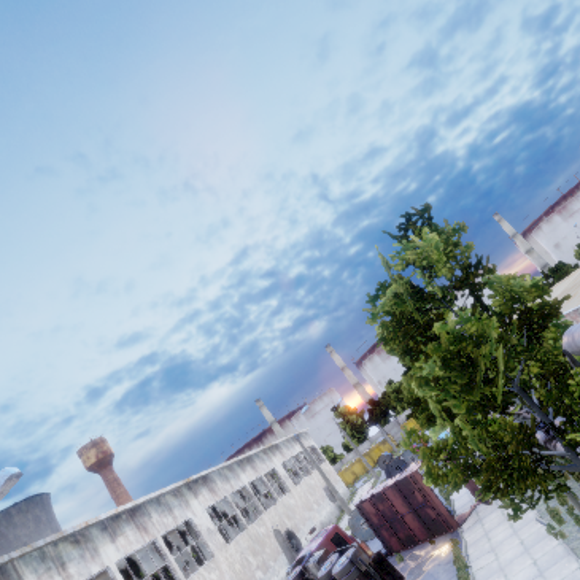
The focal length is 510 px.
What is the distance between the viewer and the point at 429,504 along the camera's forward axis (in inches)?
911

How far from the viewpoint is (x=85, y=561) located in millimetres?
20866

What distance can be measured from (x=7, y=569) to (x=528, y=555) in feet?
58.0

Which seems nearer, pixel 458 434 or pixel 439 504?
pixel 458 434

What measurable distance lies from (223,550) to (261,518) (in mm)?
7481

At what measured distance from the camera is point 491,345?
9.15m

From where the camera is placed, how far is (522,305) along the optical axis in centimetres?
1073

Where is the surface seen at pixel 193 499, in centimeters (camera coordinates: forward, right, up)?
(3109, -595, -1306)

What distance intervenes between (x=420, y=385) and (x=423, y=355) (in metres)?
13.8

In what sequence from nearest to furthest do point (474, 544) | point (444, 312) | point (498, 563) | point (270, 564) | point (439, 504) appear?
point (444, 312), point (498, 563), point (474, 544), point (439, 504), point (270, 564)

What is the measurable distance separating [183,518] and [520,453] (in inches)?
956

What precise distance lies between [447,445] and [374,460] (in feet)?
231

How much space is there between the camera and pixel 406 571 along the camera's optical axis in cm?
2231

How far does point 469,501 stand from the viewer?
83.1ft

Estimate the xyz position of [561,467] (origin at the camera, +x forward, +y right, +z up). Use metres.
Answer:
(9.79, 5.39, -3.55)

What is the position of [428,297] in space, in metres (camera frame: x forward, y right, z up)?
(11.50, 3.16, -0.22)

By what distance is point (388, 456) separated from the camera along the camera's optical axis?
197 ft

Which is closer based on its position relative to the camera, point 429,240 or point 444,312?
point 429,240

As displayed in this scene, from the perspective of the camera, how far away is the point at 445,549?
840 inches

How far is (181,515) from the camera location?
28921 millimetres

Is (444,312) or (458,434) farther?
(444,312)

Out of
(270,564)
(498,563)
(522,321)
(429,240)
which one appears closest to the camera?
(522,321)

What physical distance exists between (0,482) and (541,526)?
16402 millimetres
